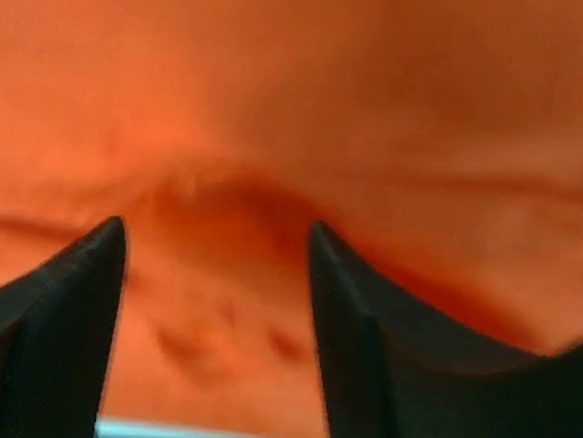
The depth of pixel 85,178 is 204 mm.
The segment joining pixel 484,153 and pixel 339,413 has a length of 111 mm.
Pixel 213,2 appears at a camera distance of 162 mm.
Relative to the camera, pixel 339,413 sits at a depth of 104 mm.
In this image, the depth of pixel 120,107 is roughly 185 mm.
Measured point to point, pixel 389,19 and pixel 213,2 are 48 mm apart.
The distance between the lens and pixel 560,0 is 157 mm.
